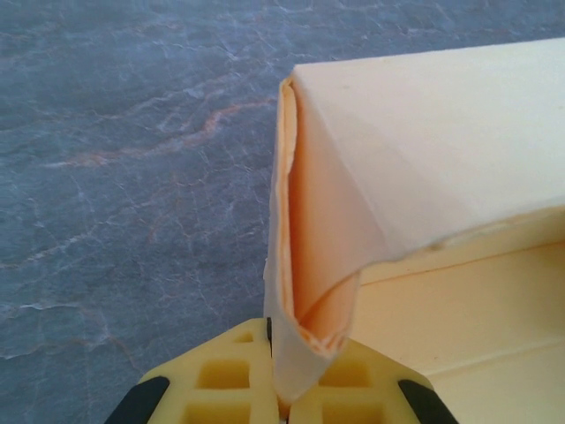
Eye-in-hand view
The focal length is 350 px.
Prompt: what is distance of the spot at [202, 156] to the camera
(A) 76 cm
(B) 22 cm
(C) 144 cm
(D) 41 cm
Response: B

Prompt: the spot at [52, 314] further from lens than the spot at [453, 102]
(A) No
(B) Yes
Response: B

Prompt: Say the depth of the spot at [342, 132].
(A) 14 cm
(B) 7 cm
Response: B

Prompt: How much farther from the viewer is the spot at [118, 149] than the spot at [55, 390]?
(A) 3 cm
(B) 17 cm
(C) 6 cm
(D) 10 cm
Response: C

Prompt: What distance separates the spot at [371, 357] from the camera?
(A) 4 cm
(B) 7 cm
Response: B

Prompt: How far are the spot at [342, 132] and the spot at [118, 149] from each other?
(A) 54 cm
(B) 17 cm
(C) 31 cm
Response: B

